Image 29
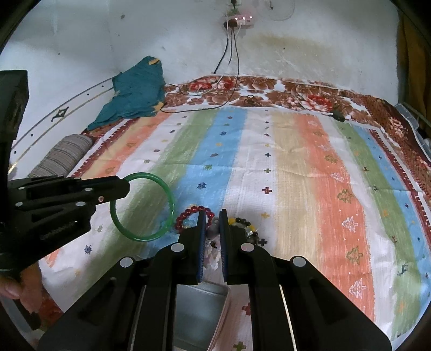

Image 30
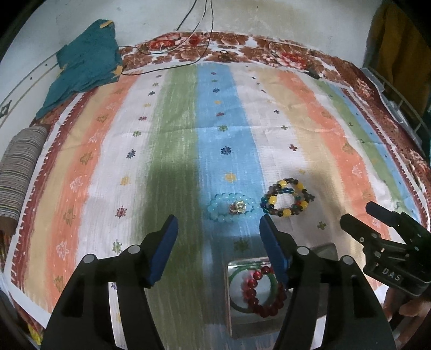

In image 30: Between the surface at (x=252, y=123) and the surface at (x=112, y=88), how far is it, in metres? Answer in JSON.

{"result_m": 0.515}

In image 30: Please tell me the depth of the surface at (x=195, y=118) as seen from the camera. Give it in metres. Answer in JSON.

{"result_m": 0.363}

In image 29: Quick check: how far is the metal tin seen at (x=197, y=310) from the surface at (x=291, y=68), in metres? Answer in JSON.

{"result_m": 1.103}

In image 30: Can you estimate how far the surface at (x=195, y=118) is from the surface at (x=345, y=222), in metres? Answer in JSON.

{"result_m": 0.350}

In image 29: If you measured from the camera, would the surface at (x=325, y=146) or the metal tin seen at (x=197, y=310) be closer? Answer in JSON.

{"result": "metal tin seen at (x=197, y=310)"}

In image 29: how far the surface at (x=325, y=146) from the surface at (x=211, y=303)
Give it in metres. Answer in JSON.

{"result_m": 0.507}

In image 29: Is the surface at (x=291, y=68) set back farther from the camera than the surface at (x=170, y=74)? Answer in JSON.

{"result": false}

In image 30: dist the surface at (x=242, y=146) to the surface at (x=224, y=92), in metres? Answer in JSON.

{"result_m": 0.213}

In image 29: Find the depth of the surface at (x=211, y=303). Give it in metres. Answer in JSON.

{"result_m": 0.184}

